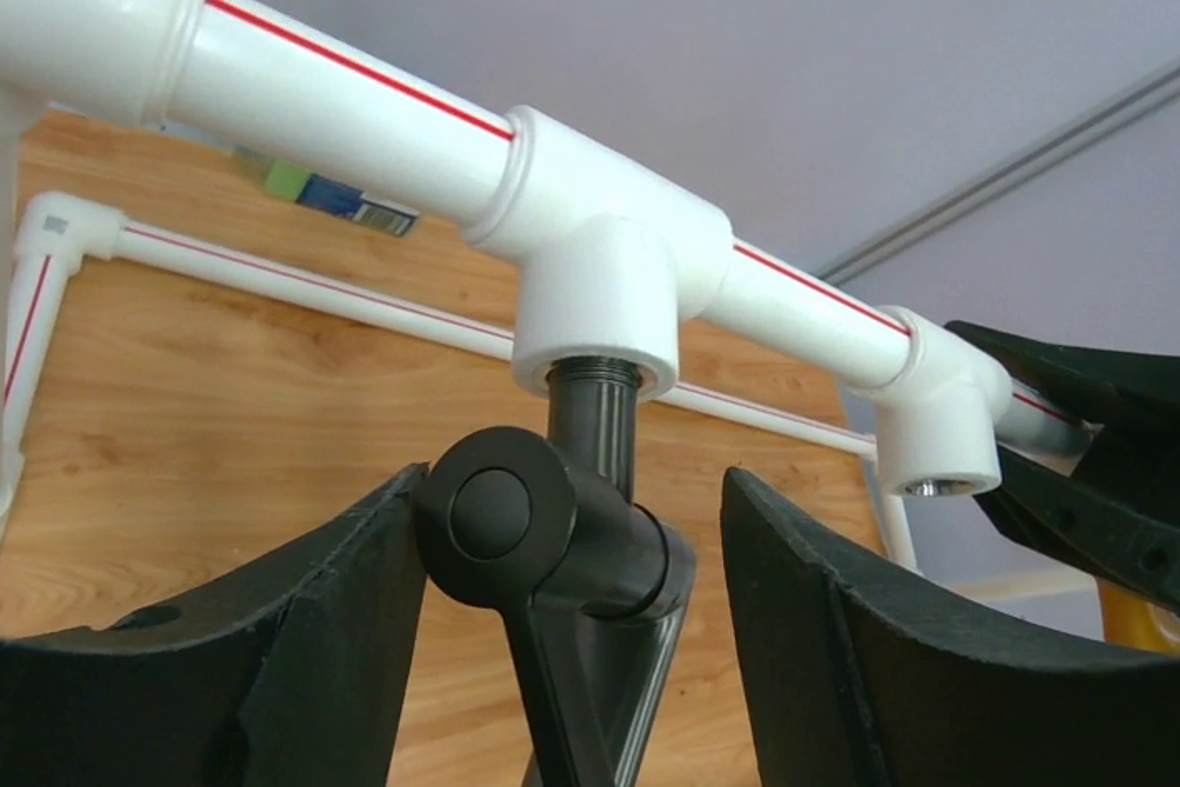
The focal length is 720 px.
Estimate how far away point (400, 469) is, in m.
0.541
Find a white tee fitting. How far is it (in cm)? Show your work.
Position in the image: (940, 404)
Edges: (919, 495), (939, 328)
Apparent size = sqrt((939 - 919)^2 + (495 - 328)^2) = 168 px
Actual size ≈ 5.7 cm
Depth = focal length * actual size / apparent size = 720 * 5.7 / 168 = 24.4 cm
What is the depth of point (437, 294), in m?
0.620
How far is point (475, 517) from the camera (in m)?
0.122
